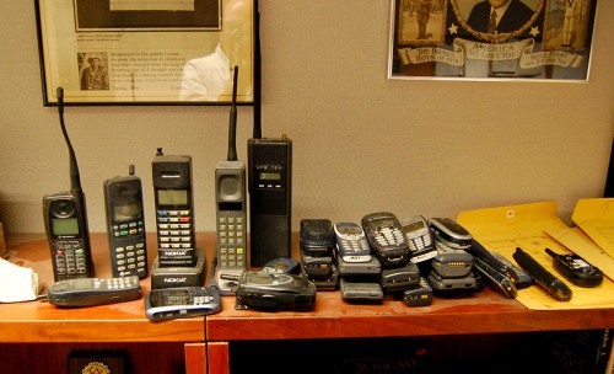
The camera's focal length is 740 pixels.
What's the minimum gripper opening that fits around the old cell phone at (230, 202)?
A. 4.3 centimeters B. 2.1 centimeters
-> A.
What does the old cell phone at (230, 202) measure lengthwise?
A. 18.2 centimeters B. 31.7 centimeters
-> B.
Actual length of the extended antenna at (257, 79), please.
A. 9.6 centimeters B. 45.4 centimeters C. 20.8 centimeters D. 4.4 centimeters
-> C.
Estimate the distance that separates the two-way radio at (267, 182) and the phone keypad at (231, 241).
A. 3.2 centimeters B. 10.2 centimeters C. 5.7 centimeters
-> B.
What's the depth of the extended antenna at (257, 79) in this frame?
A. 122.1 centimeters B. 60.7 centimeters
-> A.
